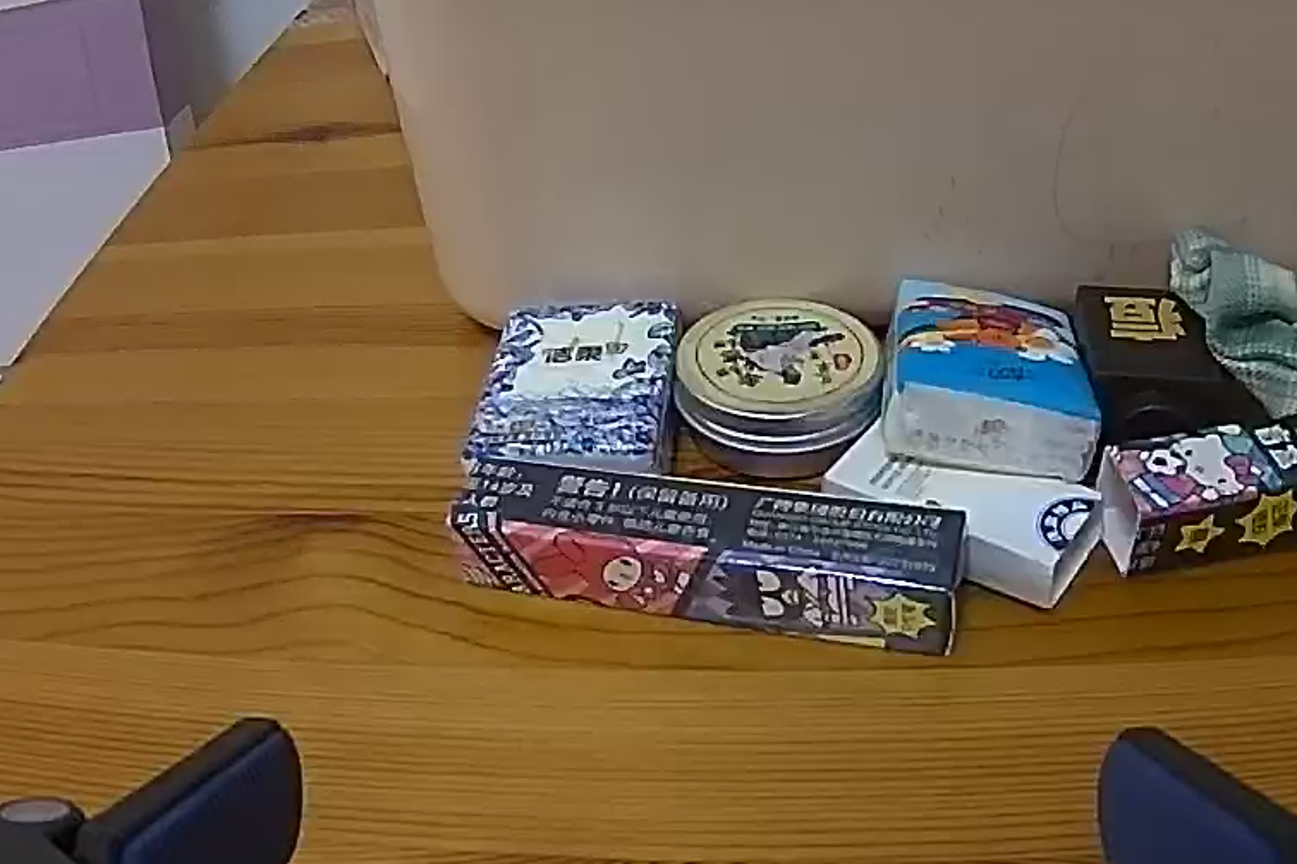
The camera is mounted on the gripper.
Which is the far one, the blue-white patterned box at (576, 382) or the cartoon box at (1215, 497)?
the blue-white patterned box
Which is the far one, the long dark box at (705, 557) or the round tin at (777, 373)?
the round tin
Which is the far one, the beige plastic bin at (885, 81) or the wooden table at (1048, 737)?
the beige plastic bin
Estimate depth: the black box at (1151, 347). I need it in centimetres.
approximately 29.9 cm
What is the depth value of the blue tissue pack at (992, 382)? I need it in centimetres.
approximately 28.5 cm
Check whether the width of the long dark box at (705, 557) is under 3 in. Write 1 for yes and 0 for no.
1
